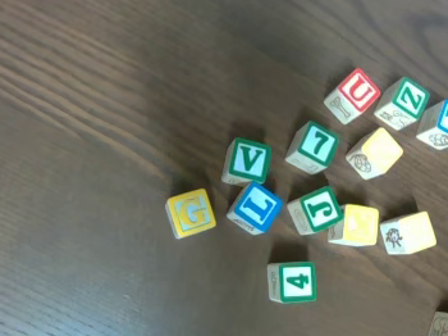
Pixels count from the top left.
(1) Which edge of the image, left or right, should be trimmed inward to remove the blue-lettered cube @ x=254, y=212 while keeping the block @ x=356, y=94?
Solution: left
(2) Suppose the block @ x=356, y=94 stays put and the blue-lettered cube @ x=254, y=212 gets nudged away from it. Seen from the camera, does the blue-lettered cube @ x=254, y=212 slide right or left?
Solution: left
